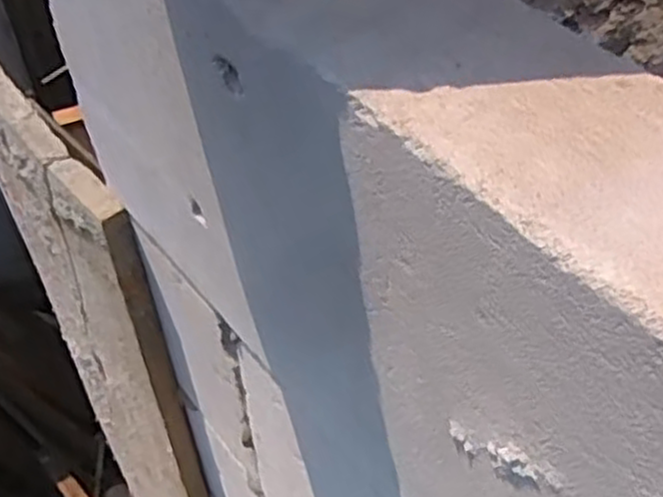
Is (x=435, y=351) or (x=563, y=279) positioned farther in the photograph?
(x=435, y=351)

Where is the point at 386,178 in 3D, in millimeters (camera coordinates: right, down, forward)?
(15, -19, 199)

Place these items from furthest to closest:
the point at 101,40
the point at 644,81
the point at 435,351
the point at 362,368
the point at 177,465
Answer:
1. the point at 177,465
2. the point at 101,40
3. the point at 362,368
4. the point at 435,351
5. the point at 644,81

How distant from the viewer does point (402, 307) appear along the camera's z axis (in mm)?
228

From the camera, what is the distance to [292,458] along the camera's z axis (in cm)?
42.9

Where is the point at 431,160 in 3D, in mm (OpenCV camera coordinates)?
(25, -22, 181)

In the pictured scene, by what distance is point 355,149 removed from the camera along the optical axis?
0.672 ft

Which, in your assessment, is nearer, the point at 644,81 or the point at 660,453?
the point at 660,453

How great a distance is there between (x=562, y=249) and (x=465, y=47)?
0.08m

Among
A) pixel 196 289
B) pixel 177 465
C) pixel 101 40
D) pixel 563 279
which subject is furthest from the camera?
pixel 177 465

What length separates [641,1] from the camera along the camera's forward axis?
1.11 meters

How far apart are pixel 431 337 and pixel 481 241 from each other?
0.169 feet

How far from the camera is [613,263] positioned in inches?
6.13

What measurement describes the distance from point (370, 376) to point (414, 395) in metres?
0.03

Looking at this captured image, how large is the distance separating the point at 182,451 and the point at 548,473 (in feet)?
1.68

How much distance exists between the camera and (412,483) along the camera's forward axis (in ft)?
0.94

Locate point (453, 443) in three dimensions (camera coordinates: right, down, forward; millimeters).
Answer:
(40, 63, 242)

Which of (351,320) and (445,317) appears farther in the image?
(351,320)

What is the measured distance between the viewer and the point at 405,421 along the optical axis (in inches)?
10.44

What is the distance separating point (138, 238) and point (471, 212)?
319mm

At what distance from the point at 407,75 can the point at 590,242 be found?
0.233ft

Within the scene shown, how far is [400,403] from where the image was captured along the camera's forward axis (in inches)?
10.29

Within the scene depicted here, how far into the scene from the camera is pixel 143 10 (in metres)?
0.28
